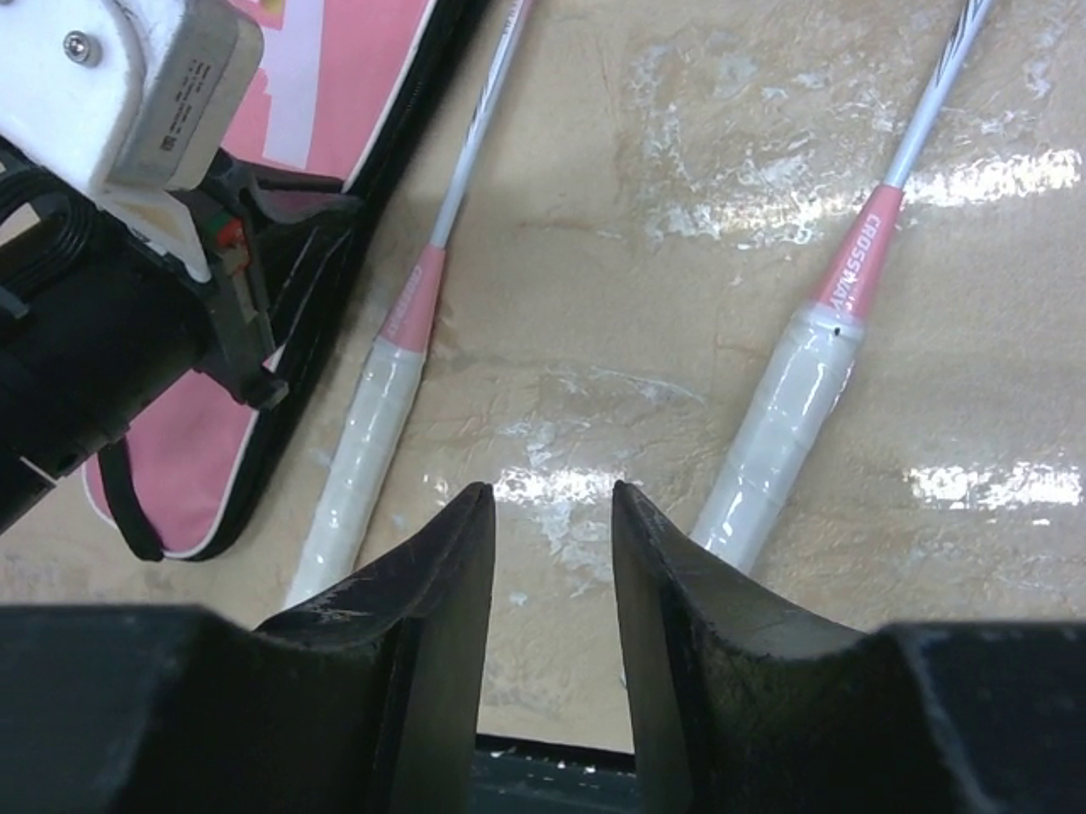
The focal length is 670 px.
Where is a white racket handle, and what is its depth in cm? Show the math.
Position in the image: (391, 380)
Edge pixels: (329, 470), (380, 487)
Apparent span = √((380 − 329)² + (487 − 470)²) = 54 px
Actual span ≈ 2.5 cm
Distance from the camera = focal length × actual span / apparent span = 670 × 2.5 / 54 = 31.0 cm
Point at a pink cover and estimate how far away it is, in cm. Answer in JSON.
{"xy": [336, 55], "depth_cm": 27.7}
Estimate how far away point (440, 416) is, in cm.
30.7
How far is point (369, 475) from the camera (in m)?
0.311
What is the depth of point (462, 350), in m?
0.297
